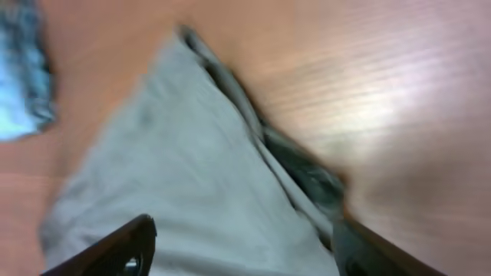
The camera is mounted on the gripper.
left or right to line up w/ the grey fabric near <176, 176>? left
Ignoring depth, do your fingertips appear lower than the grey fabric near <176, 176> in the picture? yes
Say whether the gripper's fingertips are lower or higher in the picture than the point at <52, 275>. higher
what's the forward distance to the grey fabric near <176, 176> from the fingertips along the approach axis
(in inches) about 7.6 inches
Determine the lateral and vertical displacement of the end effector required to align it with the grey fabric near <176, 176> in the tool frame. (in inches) left 3.4 inches, down 4.2 inches
